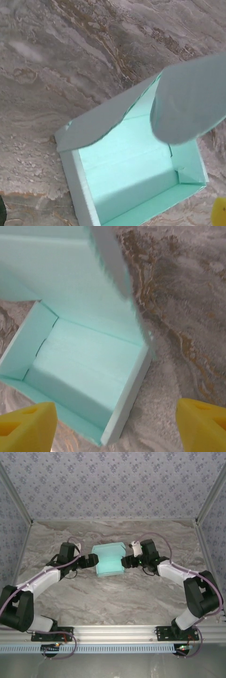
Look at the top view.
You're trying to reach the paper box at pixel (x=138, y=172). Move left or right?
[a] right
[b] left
a
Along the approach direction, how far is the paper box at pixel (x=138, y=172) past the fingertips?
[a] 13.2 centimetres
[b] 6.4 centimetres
a
